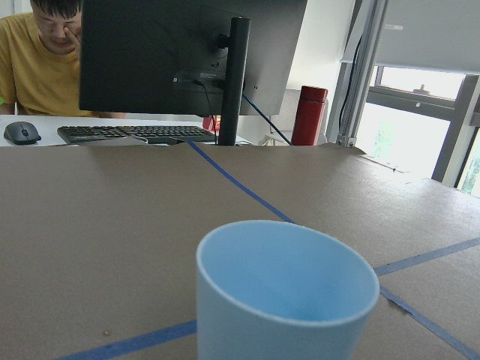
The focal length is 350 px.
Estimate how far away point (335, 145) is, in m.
0.793
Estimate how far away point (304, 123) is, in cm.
81.8
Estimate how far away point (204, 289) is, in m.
0.147
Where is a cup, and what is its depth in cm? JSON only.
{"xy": [286, 292], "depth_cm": 19.6}
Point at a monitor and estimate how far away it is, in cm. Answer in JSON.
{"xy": [155, 58], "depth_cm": 64.9}
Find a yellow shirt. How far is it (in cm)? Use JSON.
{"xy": [39, 79], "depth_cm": 114.9}
